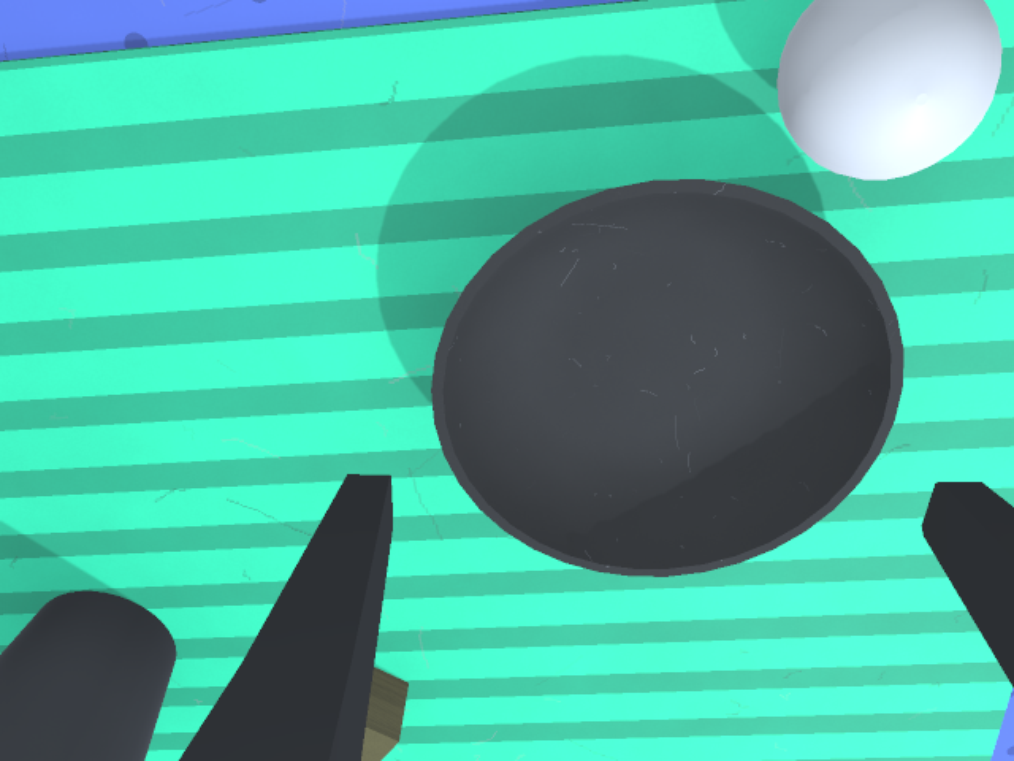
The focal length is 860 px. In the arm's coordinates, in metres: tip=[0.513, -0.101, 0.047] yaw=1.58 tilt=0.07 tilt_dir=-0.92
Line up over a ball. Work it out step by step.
Ball: at (888, 81)
Going straight down, the gripper lands at: (617, 251)
Gap right in the image ≈ 0.043 m
Gap up in the image ≈ 0.051 m
Image right, in the arm's axes = (cos(yaw), sin(yaw)) = (cos(1.58), sin(1.58)) = (-0.009, 1.000)
Image up, in the arm's axes = (-sin(yaw), cos(yaw)) = (-1.000, -0.009)
Move = gap right · image right + gap up · image up = 0.043 · (-0.009, 1.000) + 0.051 · (-1.000, -0.009) = (-0.051, 0.043) m
New position = tip + move = (0.513, -0.101) + (-0.051, 0.043) = (0.462, -0.058) m
Length of the move = √((-0.051)² + 0.043²) = 0.067 m
Lined up to begin with (within 0.02 m)? 0.067 ≥ 0.02, so no
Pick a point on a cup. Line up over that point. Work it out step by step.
Cup: at (84, 680)
Going straight down, the gripper lands at: (617, 251)
Gap right in the image ≈ -0.154 m
Gap up in the image ≈ -0.136 m
Image right, in the arm's axes = (cos(yaw), sin(yaw)) = (cos(1.58), sin(1.58)) = (-0.009, 1.000)
Image up, in the arm's axes = (-sin(yaw), cos(yaw)) = (-1.000, -0.009)
Move = gap right · image right + gap up · image up = -0.154 · (-0.009, 1.000) + (-0.136) · (-1.000, -0.009) = (0.137, -0.153) m
New position = tip + move = (0.513, -0.101) + (0.137, -0.153) = (0.650, -0.254) m
Length of the move = √(0.137² + (-0.153)²) = 0.205 m
Lined up to begin with (within 0.02 m)? 0.205 ≥ 0.02, so no
